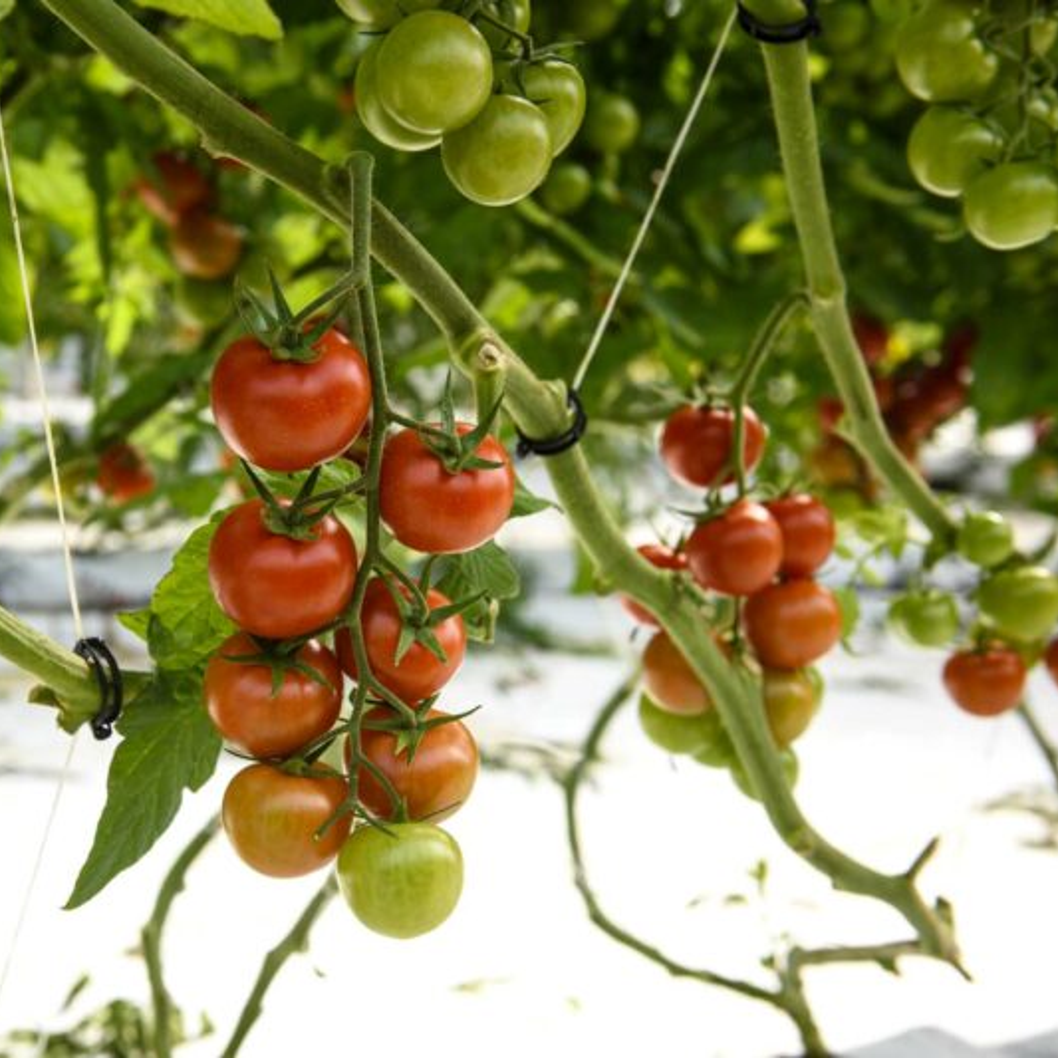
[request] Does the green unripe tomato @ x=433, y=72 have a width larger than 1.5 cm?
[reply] Yes.
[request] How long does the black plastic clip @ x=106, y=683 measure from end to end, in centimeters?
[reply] 2.7 cm.
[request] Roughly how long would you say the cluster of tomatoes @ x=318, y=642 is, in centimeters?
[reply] 15.2 cm.
